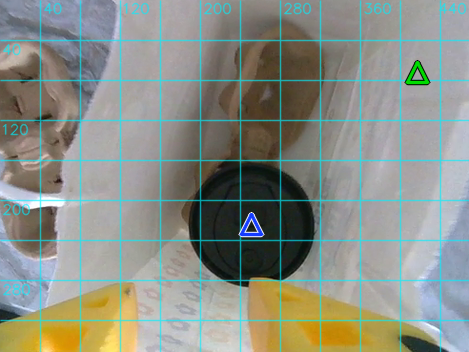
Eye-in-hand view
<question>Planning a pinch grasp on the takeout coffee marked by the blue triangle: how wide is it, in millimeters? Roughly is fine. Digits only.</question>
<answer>85</answer>
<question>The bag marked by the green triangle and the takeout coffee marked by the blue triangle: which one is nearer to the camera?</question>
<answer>bag</answer>
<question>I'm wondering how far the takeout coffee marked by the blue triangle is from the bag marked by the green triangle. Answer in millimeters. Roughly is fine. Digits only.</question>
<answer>141</answer>
